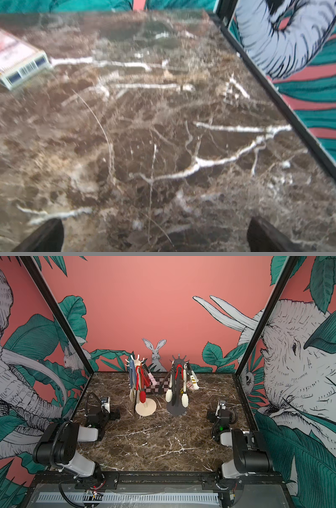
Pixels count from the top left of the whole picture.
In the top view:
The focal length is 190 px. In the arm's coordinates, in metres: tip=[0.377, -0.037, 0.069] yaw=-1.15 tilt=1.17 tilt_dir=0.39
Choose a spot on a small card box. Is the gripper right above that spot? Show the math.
Small card box: pixel (5, 58)
Going straight down, the gripper lands at: (147, 248)
Gap right in the image ≈ -0.184 m
Gap up in the image ≈ 0.181 m
Image right, in the arm's axes = (cos(yaw), sin(yaw)) = (cos(-1.15), sin(-1.15)) = (0.408, -0.913)
Image up, in the arm's axes = (-sin(yaw), cos(yaw)) = (0.913, 0.408)
Move = gap right · image right + gap up · image up = -0.184 · (0.408, -0.913) + 0.181 · (0.913, 0.408) = (0.090, 0.242) m
Target = tip + move = (0.377, -0.037) + (0.090, 0.242) = (0.467, 0.205) m
Length of the move = √(0.090² + 0.242²) = 0.258 m
Lined up (within 0.02 m)? 0.258 ≥ 0.02, so no
